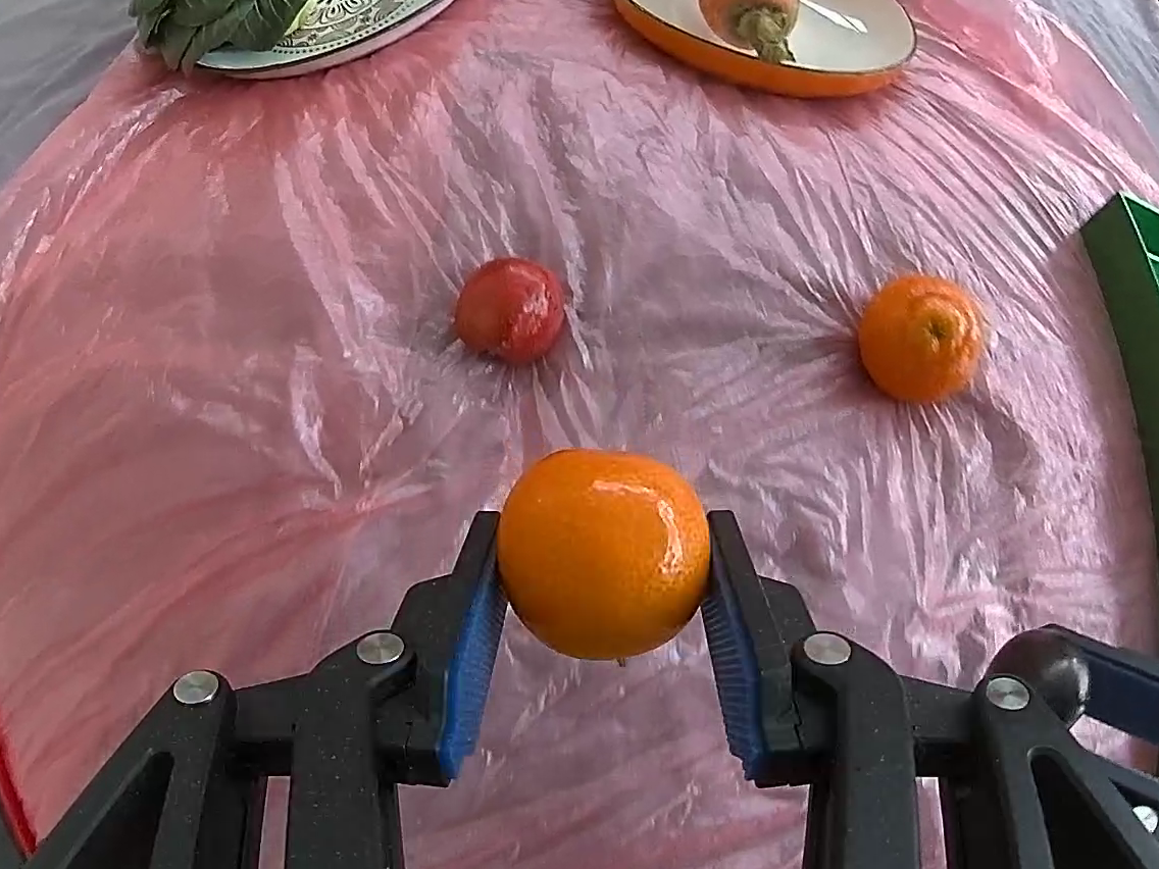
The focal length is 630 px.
Operator: What's the actual width across the small red fruit located at (512, 308)?
Robot: 33 millimeters.
Operator: How far back from the lens is the green tray located at (1130, 248)?
Robot: 219 millimeters.
Operator: checking depth order, the orange-rimmed dish located at (852, 41) or the small red fruit located at (512, 308) nearer the camera?
Robot: The small red fruit.
